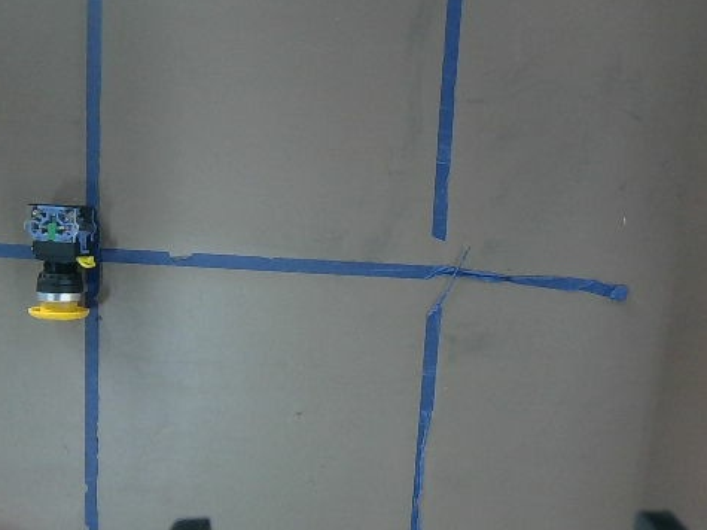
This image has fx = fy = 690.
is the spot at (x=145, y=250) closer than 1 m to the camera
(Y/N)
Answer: Y.
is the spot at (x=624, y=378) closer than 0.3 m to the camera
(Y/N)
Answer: N.
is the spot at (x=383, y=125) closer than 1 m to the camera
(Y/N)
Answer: Y.
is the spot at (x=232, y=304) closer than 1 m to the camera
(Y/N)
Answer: Y.
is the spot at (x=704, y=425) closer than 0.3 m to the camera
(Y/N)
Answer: N.
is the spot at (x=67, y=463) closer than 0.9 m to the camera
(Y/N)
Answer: Y.
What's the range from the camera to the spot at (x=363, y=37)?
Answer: About 0.466 m.
